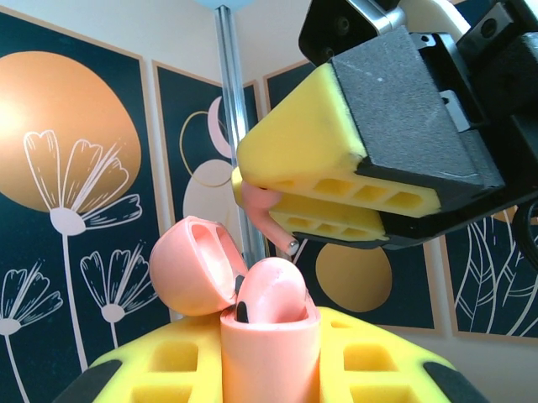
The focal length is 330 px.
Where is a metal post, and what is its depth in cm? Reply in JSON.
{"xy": [230, 63], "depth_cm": 87.2}
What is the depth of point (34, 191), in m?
0.487
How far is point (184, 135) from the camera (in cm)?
74.4
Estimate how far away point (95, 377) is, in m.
0.060
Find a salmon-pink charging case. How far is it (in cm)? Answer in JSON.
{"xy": [197, 264], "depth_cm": 7.4}
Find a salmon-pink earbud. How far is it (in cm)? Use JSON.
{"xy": [271, 297], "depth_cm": 7.3}
